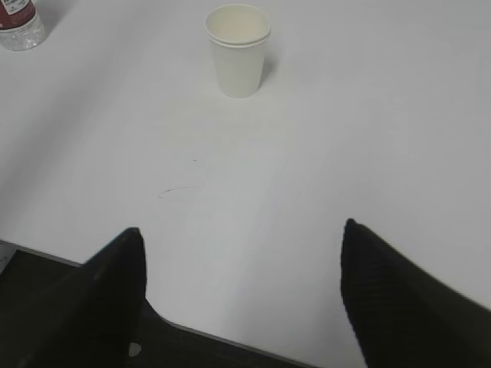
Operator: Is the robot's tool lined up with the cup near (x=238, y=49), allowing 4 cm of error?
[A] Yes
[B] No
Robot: [A] Yes
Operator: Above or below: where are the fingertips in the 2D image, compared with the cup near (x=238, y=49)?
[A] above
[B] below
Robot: [B] below
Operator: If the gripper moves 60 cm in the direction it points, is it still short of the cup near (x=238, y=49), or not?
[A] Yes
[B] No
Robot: [B] No
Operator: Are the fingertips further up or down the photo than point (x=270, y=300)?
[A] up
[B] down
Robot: [A] up
